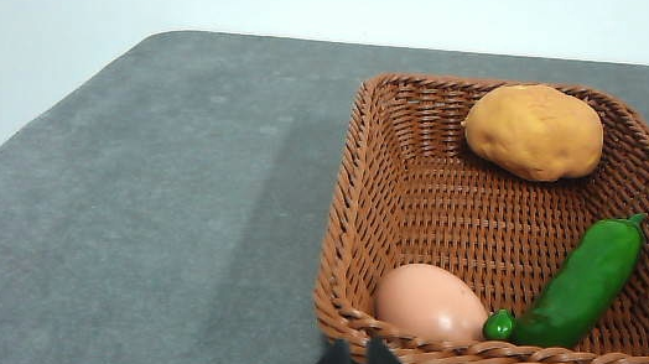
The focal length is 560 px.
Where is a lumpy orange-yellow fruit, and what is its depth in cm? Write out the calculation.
Position in the image: (538, 131)
Endpoints: (477, 102), (597, 162)
Size in the image = sqrt((597 - 477)^2 + (162 - 102)^2) = 134 px
True size ≈ 9.2 cm
Distance = focal length * true size / size in the image = 560 * 9.2 / 134 = 38.4 cm
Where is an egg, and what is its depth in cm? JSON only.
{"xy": [421, 299], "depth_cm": 24.3}
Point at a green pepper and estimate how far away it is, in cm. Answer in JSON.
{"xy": [598, 268], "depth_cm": 28.1}
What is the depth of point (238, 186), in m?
0.404
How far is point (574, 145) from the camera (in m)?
0.375
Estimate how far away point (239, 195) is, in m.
0.394
